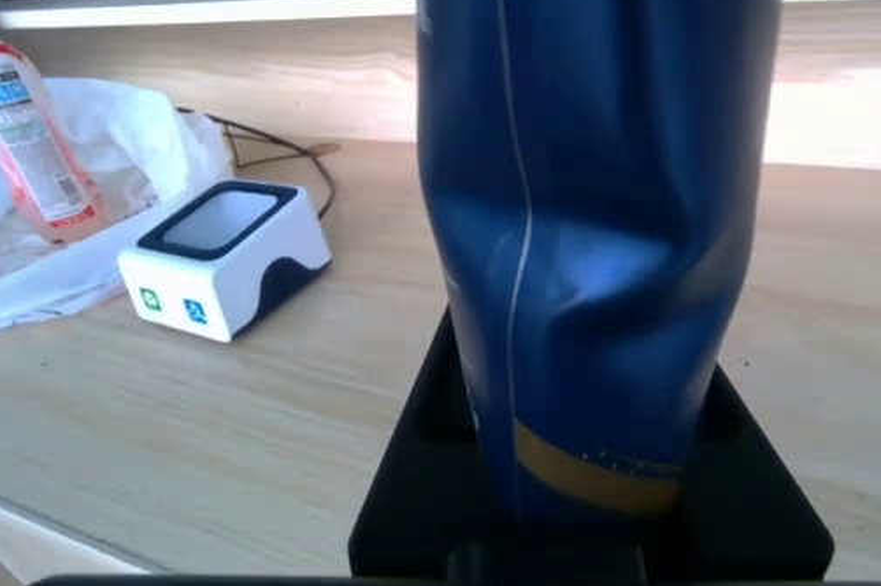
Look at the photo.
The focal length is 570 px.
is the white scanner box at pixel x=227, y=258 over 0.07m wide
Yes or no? Yes
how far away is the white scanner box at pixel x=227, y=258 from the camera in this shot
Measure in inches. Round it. Around 14in.
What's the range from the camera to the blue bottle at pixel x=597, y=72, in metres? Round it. Roughly 0.04m from the viewpoint.
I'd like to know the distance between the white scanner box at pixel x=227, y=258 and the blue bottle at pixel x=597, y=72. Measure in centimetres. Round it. About 37cm.
